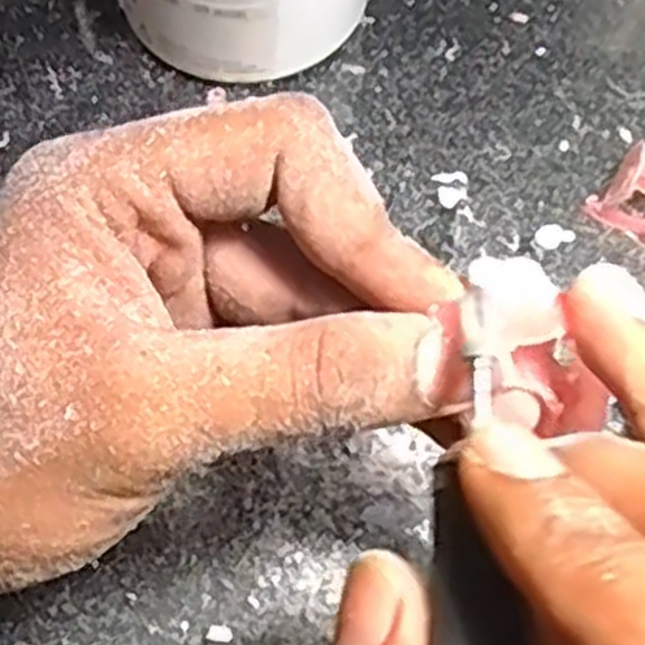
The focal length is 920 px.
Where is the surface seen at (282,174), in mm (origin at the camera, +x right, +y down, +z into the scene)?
(-7, -26, 165)

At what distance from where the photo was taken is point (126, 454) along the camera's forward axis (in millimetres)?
152

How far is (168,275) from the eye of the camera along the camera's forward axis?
0.179 meters

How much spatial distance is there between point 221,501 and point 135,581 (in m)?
0.033

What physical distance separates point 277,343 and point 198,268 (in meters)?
0.034

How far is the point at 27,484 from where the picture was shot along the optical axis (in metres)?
0.154

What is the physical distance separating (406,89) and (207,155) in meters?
0.182

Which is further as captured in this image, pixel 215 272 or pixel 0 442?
pixel 215 272

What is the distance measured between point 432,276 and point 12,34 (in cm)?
22.9

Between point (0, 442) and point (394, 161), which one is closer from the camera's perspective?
point (0, 442)

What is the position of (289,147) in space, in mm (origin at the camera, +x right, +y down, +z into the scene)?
(-6, -31, 164)

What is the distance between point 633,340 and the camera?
16.6 centimetres

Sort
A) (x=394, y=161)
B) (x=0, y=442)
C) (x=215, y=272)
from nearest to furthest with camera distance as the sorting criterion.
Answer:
(x=0, y=442) < (x=215, y=272) < (x=394, y=161)

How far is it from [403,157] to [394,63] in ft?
0.132

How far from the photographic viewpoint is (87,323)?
0.160 meters

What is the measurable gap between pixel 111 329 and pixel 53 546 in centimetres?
4.0

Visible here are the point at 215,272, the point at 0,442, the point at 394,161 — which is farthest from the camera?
the point at 394,161

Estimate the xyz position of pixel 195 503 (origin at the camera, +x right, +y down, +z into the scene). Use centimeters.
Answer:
(-3.7, 5.2, 26.2)

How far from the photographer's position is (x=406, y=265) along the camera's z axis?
0.558 ft

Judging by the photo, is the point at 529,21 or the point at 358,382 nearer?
the point at 358,382

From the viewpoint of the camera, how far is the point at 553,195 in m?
0.318

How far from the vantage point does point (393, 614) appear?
0.461 ft

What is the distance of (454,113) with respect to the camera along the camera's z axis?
0.329m
